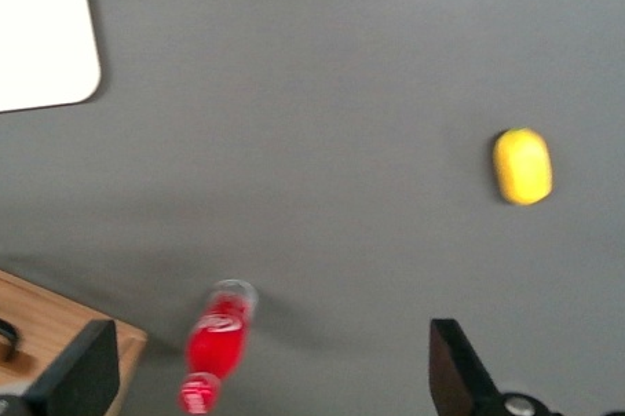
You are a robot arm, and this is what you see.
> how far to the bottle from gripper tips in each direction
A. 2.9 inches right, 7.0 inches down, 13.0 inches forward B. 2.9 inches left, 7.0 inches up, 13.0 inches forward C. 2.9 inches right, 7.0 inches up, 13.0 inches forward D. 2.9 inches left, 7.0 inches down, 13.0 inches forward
D. 2.9 inches left, 7.0 inches down, 13.0 inches forward
